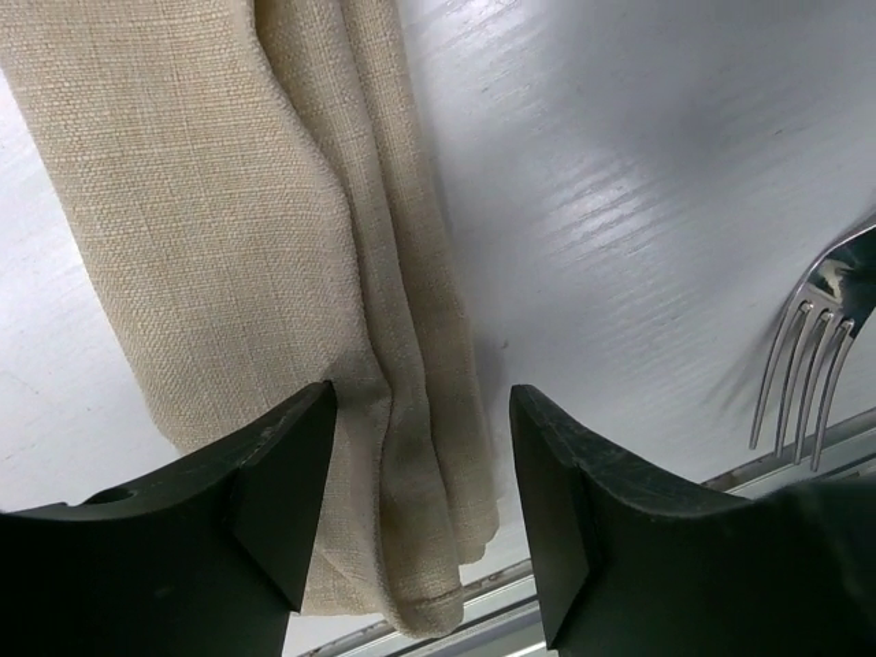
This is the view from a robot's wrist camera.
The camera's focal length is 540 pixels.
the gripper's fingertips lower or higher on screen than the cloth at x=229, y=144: lower
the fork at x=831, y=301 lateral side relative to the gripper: right
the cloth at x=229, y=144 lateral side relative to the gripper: left
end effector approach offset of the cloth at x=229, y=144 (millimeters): 34
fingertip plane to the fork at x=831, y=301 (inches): 0.8
